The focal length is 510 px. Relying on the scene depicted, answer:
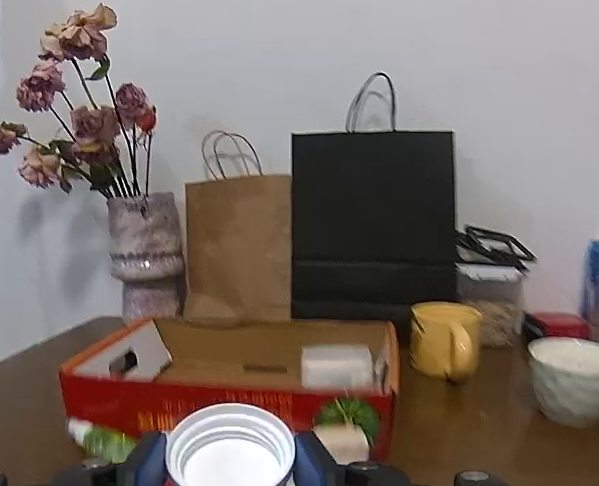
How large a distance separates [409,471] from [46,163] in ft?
2.378

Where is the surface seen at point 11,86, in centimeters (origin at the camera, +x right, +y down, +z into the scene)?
(-65.1, -39.4, 101.2)

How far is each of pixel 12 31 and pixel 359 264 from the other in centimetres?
96.1

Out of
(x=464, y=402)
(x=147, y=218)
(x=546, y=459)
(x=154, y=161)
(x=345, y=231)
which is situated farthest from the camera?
(x=154, y=161)

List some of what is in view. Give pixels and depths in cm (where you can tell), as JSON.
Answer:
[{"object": "red cardboard box", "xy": [228, 393]}, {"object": "white lid", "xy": [230, 462]}, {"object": "white bowl", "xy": [578, 380], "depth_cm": 44.6}, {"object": "white block", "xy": [335, 365], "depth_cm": 59.4}, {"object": "yellow mug", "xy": [445, 339], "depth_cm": 61.8}]

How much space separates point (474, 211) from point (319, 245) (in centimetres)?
27.8

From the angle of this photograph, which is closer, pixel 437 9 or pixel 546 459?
pixel 546 459

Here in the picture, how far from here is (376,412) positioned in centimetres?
41.8

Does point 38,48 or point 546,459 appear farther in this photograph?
point 38,48

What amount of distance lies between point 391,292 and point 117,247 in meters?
0.471

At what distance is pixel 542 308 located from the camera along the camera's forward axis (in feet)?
2.688

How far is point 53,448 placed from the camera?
43.3cm

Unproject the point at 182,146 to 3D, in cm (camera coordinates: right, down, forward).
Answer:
(-21.6, -18.6, 93.4)

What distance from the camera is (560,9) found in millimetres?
744

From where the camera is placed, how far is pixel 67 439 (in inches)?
17.87

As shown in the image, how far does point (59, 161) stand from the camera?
0.803 metres

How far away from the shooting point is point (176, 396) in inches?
17.47

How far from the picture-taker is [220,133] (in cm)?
91.3
